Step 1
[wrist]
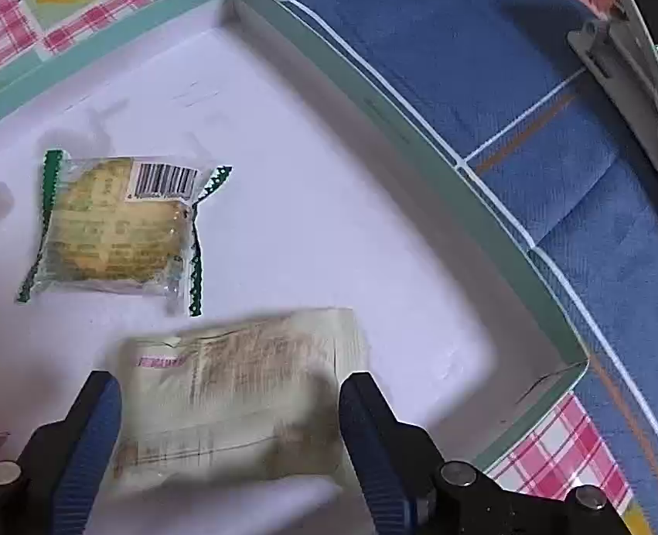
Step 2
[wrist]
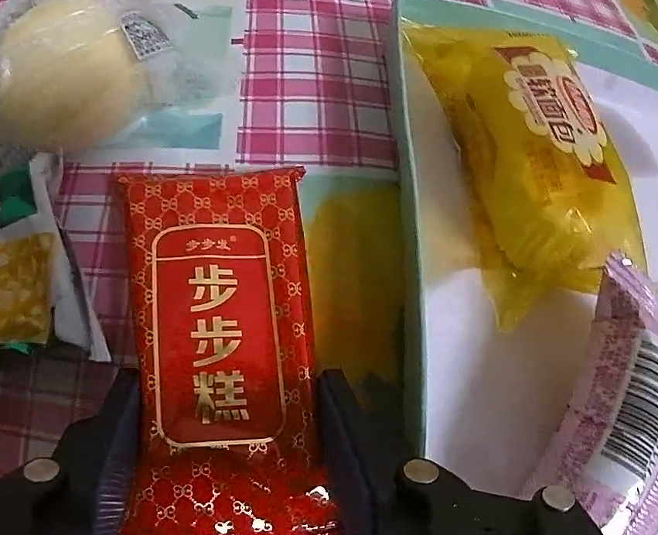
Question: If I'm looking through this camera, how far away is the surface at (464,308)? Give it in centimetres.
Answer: 14.4 cm or so.

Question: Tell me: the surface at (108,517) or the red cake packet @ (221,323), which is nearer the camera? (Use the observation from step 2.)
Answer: Closer: the surface at (108,517)

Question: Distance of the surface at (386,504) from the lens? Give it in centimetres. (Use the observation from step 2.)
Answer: Roughly 7.7 cm from the viewpoint.

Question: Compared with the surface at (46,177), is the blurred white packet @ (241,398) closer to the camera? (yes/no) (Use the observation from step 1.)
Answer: Yes

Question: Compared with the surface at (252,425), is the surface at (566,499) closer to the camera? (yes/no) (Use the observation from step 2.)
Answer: Yes

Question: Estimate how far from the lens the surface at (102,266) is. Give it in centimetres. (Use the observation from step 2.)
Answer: Approximately 13.5 cm.

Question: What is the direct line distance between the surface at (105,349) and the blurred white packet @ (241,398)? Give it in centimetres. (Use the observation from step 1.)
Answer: 6.2 cm

